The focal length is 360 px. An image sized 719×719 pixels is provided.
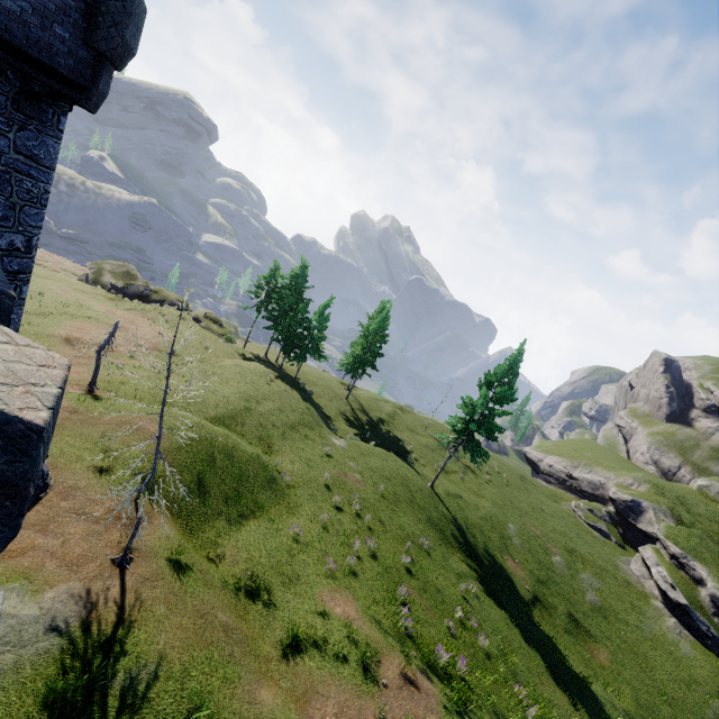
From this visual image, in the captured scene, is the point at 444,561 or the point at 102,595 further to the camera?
the point at 444,561

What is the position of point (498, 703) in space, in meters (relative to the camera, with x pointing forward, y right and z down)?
(16.16, 6.24, 15.47)

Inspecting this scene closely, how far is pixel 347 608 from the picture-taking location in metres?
15.4

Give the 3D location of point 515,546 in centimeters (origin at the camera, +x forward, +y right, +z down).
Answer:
(3247, 1405, 1689)

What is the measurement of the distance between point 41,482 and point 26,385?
42.1ft

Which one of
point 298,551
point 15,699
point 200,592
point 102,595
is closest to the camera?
point 15,699

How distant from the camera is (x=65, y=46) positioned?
8602mm

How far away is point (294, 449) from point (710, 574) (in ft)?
129

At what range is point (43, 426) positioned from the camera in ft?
10.1

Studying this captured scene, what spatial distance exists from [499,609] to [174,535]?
21779mm

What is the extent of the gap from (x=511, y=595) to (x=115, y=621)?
26.4 m

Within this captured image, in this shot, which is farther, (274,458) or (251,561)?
(274,458)

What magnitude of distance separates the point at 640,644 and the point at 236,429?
36023 mm

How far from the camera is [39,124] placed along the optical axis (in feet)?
30.3

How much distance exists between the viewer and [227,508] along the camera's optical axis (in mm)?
17781

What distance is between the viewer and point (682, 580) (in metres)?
33.1

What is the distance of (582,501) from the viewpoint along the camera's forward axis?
46.3 meters

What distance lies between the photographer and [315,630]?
1352 centimetres

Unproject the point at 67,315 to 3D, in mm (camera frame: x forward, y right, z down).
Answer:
(34562, -28028, -4266)

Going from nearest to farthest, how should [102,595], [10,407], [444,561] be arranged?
[10,407] → [102,595] → [444,561]

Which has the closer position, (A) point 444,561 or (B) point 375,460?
(A) point 444,561

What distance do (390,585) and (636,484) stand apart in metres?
45.1

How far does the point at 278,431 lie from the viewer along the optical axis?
91.8 ft
